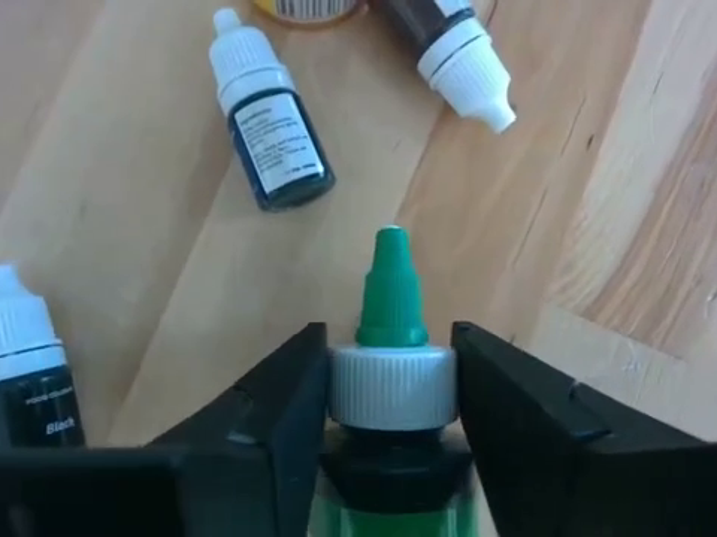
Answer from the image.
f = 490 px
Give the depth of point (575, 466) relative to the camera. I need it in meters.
Around 0.061m.

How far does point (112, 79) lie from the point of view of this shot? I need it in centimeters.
Around 11.9cm.

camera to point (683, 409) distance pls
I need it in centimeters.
Around 12.5cm.

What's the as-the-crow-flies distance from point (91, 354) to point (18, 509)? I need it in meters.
Around 0.089m.

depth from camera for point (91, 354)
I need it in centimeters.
Around 11.4cm.

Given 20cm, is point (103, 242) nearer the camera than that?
Yes.

